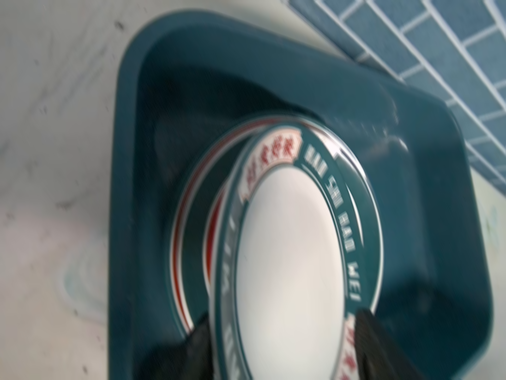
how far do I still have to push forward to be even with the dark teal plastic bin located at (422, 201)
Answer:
0.220m
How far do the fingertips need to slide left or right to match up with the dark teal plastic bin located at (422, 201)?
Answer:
0.185m right
